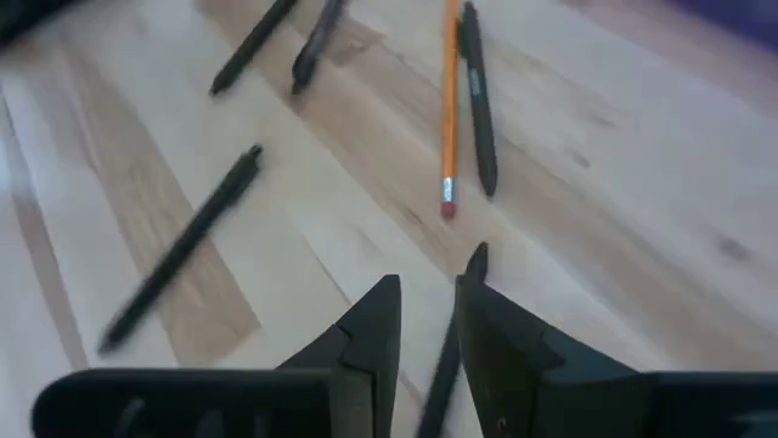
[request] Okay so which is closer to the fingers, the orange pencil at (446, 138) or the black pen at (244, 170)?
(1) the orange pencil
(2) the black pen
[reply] 1
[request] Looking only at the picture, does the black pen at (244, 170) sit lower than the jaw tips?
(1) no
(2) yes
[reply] 1
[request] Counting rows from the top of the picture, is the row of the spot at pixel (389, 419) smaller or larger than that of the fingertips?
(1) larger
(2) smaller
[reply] 1
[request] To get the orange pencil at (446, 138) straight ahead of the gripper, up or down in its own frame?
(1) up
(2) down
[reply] 1
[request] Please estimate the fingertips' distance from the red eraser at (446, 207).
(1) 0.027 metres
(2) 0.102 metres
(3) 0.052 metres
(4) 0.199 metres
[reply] 2
